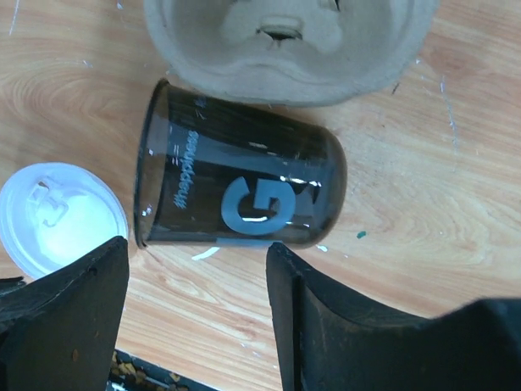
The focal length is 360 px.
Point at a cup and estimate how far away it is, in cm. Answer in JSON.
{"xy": [240, 184], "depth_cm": 15.5}
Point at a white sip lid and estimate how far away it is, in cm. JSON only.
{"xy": [60, 215], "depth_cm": 25.8}
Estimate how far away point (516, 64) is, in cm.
18.9
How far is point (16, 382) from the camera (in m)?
0.06
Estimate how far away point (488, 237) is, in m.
0.21
